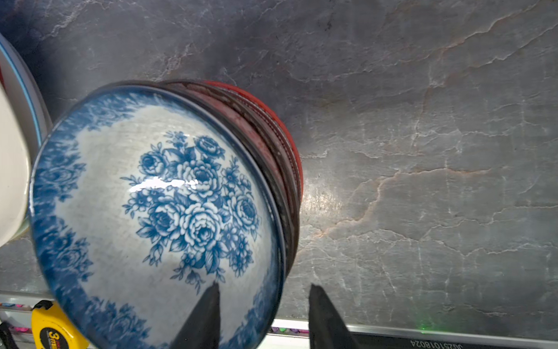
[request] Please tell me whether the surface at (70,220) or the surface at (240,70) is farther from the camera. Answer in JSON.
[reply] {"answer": "surface at (240,70)"}
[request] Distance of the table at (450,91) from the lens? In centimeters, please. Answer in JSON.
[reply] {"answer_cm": 19.2}
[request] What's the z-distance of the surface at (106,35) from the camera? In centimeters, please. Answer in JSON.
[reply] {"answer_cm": 19.1}
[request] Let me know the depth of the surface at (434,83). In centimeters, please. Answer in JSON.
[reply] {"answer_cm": 19.0}
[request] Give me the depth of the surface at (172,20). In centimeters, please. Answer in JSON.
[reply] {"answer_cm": 18.5}
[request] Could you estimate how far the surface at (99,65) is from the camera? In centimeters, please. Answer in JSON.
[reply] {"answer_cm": 19.8}
